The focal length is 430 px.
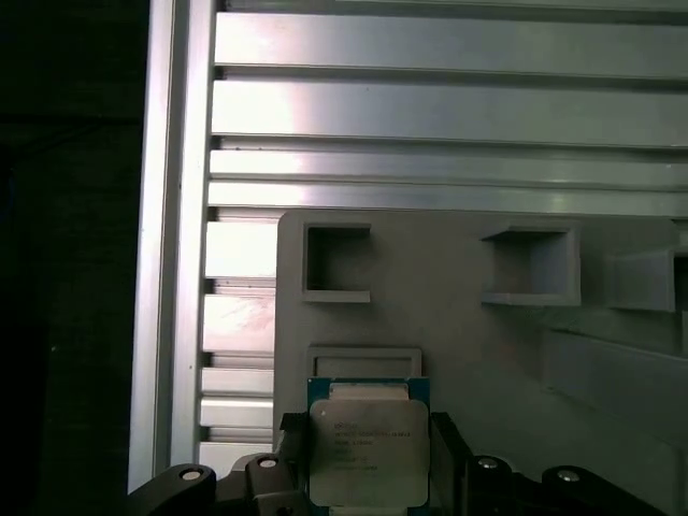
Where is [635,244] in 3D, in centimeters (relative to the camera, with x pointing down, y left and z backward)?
(-1.0, -16.0, -23.0)

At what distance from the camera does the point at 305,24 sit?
240mm

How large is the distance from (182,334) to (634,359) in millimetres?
210

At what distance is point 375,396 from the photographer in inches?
5.95

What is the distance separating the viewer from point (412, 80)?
24.1 cm

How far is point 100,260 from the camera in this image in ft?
3.49

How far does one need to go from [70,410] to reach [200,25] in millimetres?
1116

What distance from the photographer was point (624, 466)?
224 millimetres

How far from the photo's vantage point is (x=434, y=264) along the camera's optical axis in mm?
228

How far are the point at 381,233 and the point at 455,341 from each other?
6.9 cm

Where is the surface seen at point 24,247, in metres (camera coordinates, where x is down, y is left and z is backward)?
(-0.037, 0.804, -1.068)

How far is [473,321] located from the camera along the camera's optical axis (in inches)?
8.89

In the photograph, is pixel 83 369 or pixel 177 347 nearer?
pixel 177 347

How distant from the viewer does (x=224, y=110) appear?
238 mm

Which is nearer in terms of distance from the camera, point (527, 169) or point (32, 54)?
point (527, 169)

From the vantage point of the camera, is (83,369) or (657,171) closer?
(657,171)

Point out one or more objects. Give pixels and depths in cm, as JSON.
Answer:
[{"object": "cpu", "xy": [368, 453], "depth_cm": 14.9}]

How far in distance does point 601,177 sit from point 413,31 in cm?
13.4
